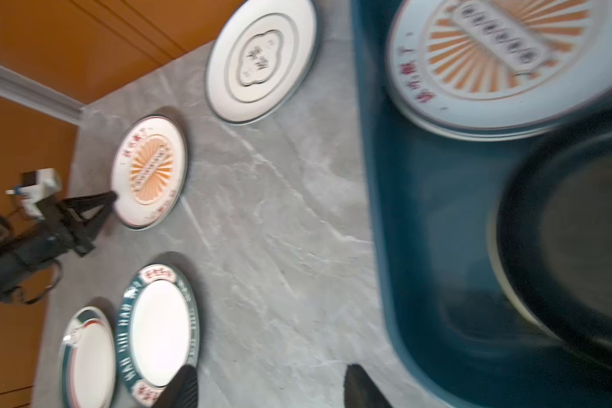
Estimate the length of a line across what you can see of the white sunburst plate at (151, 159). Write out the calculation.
Actual size ≈ 18.0 cm
Edge pixels: (133, 228), (163, 117)
Apparent size = √((163 − 133)² + (228 − 117)²) = 115 px
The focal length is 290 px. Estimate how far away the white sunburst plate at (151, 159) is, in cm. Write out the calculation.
Distance from the camera = focal length × actual size ÷ apparent size = 290 × 18.0 ÷ 115 = 45.4 cm
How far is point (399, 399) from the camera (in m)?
0.24
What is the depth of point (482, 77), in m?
0.23
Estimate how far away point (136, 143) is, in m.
0.53
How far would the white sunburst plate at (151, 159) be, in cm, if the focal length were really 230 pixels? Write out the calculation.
Distance from the camera = focal length × actual size ÷ apparent size = 230 × 18.0 ÷ 115 = 36.0 cm
